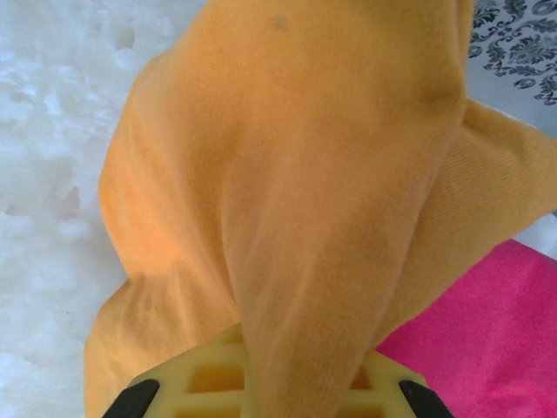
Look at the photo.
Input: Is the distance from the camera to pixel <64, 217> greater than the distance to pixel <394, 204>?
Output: Yes
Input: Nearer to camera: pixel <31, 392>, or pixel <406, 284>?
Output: Pixel <406, 284>
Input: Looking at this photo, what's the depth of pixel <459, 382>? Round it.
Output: ~6 inches
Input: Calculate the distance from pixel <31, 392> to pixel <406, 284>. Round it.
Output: ~9 inches
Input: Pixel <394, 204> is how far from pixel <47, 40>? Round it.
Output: ~10 inches
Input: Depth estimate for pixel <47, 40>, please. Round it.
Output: ~8 inches
